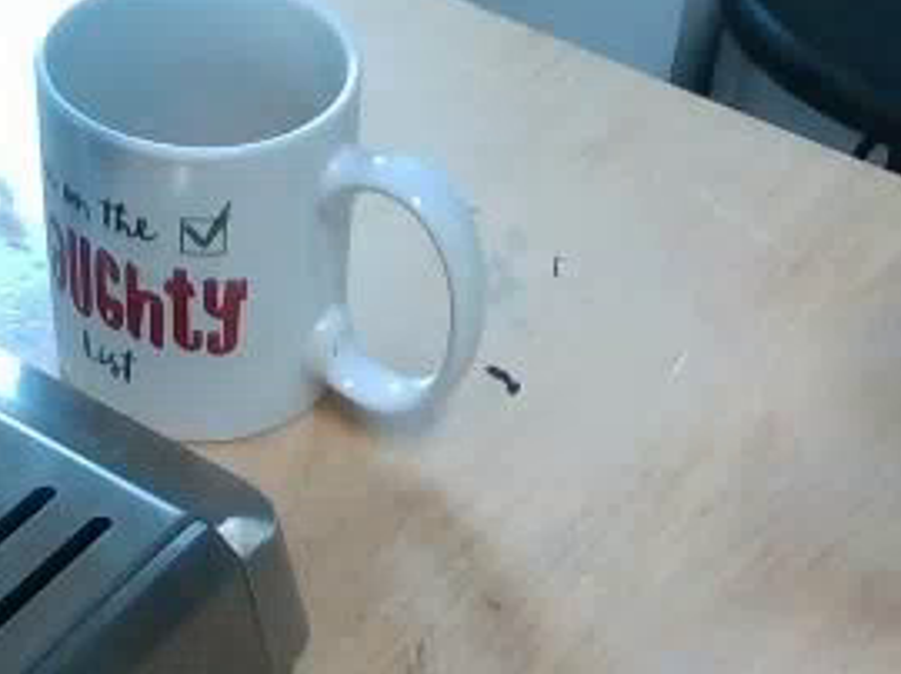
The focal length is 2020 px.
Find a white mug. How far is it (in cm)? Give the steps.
Position in the image: (205, 161)
Edge pixels: (46, 220), (452, 186)
Span in pixels = √((452 − 46)² + (220 − 186)²) = 407 px
True span ≈ 10.3 cm
Distance = focal length × true span ÷ span in pixels = 2020 × 10.3 ÷ 407 = 51.1 cm
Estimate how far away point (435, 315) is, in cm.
58.6
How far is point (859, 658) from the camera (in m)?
0.504
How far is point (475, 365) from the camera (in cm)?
57.2
